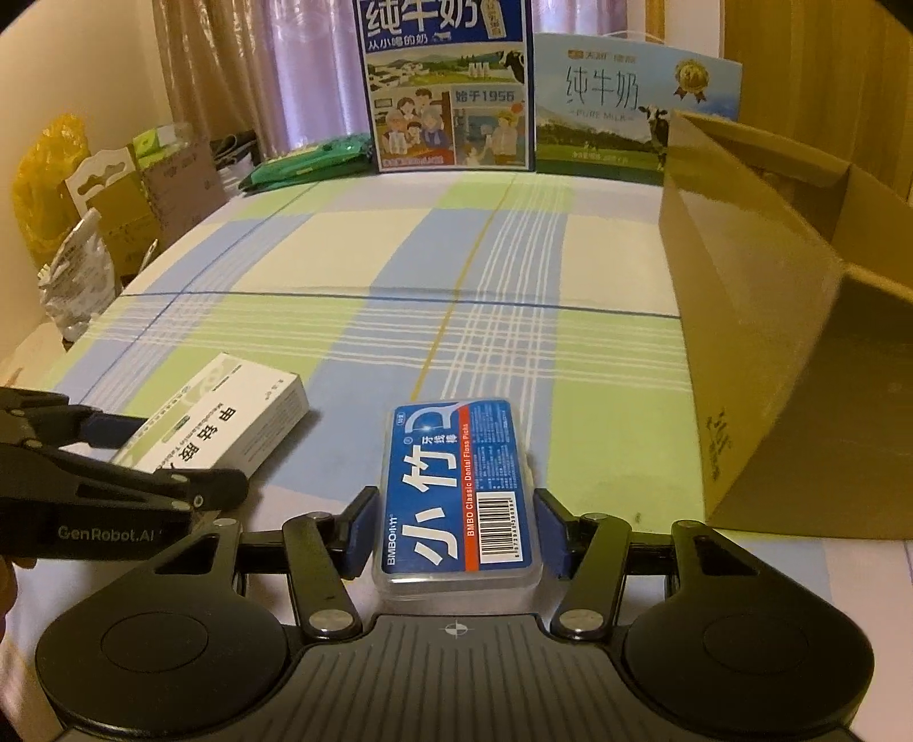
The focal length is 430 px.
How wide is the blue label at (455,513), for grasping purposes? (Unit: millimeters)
Probably around 44 mm.
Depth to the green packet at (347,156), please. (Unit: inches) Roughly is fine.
I'd estimate 21 in.
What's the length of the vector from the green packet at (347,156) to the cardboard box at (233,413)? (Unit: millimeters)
Approximately 491 mm.
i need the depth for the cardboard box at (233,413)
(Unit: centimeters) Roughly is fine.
Approximately 20 cm.
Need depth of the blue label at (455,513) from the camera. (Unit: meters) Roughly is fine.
Maybe 0.13 m.
